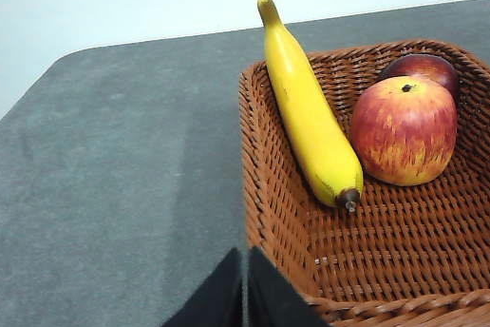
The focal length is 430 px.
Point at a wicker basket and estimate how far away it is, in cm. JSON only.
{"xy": [435, 262], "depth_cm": 25.2}
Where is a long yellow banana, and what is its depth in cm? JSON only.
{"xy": [328, 160], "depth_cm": 27.6}
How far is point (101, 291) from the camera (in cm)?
27.3
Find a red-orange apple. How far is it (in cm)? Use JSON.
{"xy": [404, 125], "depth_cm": 27.7}
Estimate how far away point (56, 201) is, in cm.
35.9
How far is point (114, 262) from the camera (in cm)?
29.3
